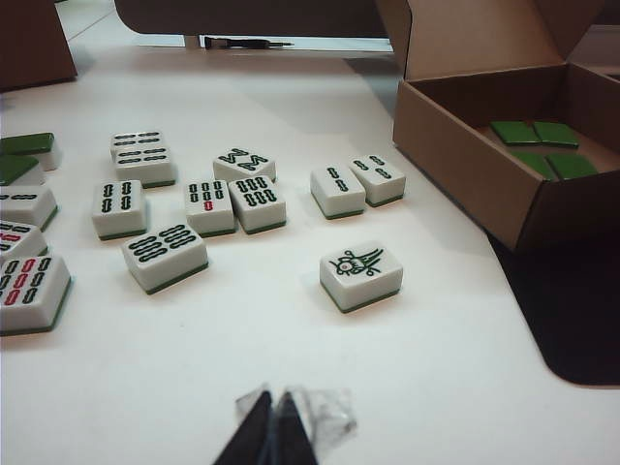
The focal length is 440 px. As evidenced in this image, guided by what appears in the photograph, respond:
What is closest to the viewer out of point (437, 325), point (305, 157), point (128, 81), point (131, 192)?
point (437, 325)

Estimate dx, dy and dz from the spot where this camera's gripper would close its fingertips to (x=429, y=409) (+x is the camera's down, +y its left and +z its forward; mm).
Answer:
(50, -65, 125)

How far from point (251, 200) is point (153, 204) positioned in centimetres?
9.0

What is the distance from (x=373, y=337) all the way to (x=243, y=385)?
77mm

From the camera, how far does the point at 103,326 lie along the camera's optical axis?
0.256 m

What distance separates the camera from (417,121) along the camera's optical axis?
390 mm

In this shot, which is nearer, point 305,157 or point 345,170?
point 345,170

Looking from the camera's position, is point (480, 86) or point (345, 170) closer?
point (345, 170)

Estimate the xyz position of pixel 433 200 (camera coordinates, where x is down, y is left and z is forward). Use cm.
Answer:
(-2.8, -9.6, 36.7)

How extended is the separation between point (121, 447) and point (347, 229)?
0.200 m

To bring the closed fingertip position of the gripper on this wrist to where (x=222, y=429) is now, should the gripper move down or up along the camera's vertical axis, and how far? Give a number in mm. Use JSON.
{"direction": "down", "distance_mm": 55}

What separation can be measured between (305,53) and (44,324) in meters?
0.551

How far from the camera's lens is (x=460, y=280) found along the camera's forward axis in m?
0.292

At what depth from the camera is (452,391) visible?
228mm

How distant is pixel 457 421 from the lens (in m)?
0.215

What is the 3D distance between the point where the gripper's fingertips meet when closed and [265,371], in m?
0.146

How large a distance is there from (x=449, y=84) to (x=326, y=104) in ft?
0.503

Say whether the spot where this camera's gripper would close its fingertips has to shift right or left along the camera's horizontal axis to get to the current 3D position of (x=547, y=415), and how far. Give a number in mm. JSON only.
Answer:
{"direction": "right", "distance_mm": 123}

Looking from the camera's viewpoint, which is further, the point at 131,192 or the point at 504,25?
the point at 504,25

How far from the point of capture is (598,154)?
1.401 ft

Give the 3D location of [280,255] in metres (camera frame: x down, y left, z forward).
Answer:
(0.015, 0.027, 0.308)

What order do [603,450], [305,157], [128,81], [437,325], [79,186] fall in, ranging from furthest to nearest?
1. [128,81]
2. [305,157]
3. [79,186]
4. [437,325]
5. [603,450]

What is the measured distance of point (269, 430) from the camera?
0.088 metres

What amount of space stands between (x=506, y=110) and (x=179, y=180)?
0.339 metres

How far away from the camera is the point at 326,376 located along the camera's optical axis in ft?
0.765

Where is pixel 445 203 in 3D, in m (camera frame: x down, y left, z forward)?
(-0.025, -0.105, 0.363)

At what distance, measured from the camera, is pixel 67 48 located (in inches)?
21.41
